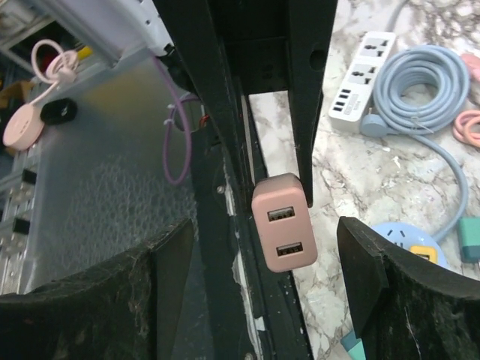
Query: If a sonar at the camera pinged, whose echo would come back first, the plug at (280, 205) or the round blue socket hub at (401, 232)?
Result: the plug
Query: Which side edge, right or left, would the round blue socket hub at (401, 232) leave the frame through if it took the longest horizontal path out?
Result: left
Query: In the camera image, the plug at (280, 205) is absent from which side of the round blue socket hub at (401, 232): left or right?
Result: right
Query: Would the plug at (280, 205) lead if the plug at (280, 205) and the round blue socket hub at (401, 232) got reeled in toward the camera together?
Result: yes
